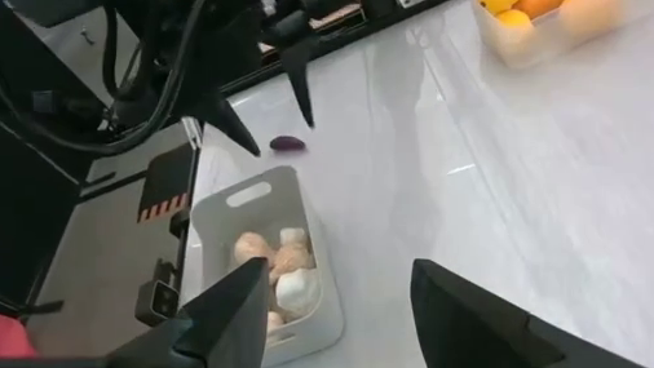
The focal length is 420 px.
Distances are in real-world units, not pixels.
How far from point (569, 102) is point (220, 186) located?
46.9cm

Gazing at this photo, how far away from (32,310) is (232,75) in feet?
7.719

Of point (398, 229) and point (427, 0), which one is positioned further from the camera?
point (427, 0)

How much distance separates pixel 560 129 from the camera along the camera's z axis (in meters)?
0.470

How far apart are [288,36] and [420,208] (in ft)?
0.837

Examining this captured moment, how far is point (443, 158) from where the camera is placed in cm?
50.6

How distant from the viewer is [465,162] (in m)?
0.491

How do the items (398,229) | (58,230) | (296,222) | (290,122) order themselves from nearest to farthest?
(398,229) < (296,222) < (290,122) < (58,230)

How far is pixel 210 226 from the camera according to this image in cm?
49.6

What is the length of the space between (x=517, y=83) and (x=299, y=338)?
0.408 metres

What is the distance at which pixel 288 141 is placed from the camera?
616 mm

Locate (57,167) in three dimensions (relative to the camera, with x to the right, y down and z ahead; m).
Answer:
(-1.649, -0.104, 2.464)

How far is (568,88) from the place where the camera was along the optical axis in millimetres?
502

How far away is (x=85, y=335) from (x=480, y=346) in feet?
6.871

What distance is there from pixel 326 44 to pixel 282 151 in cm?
24.2

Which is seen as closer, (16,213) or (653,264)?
(653,264)

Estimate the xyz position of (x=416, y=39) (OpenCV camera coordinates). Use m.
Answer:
(0.141, -0.229, 0.681)

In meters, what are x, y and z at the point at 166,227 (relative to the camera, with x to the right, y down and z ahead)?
(-0.788, 0.215, 1.998)

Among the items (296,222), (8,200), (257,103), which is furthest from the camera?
(8,200)

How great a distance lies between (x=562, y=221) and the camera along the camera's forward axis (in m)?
0.403

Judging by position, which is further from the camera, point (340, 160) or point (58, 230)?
point (58, 230)

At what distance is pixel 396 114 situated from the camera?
1.930ft

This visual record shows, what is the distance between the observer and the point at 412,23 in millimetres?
713
